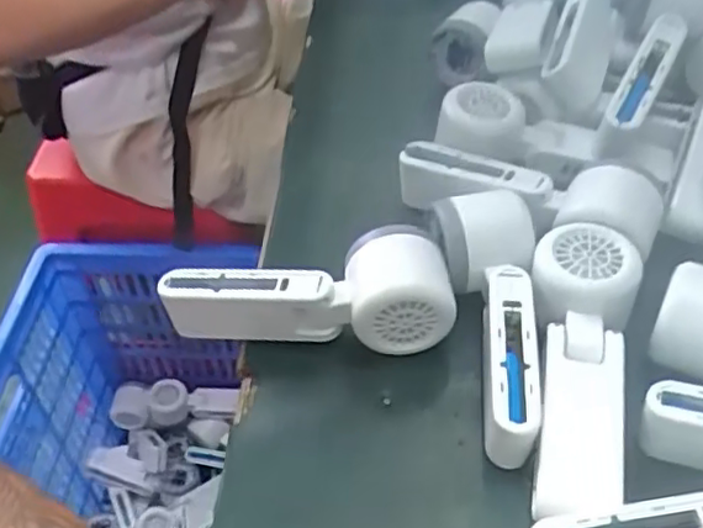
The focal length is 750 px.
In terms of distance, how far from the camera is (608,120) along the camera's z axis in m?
0.479

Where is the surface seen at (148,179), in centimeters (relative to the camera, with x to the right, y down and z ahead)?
(-24.6, -10.3, 90.8)

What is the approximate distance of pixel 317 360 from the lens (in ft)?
1.404

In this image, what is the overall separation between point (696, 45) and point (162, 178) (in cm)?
60.2

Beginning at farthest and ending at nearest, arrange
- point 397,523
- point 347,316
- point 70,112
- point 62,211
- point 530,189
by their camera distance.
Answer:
point 62,211 > point 70,112 > point 530,189 > point 347,316 > point 397,523

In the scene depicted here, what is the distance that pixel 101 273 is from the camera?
1006 mm

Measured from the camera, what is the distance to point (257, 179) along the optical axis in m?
0.869

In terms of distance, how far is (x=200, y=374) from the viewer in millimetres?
1145

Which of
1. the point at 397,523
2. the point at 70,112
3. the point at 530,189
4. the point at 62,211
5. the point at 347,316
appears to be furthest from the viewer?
the point at 62,211

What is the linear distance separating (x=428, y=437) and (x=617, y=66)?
307mm

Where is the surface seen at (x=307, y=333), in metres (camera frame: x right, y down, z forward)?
(-0.025, 0.040, 0.429)

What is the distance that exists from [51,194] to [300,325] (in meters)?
0.729

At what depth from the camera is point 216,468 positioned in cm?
110.1

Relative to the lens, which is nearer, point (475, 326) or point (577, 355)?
point (577, 355)

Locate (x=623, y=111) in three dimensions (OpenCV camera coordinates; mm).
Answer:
(171, -96, 471)

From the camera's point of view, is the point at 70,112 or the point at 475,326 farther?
the point at 70,112

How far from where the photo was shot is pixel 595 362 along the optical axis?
0.379m

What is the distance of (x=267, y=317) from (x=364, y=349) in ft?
0.191

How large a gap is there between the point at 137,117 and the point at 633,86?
0.574 meters

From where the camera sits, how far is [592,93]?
0.552m

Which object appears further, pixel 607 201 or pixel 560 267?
pixel 607 201

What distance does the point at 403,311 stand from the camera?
400 mm

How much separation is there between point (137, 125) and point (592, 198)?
0.572 metres
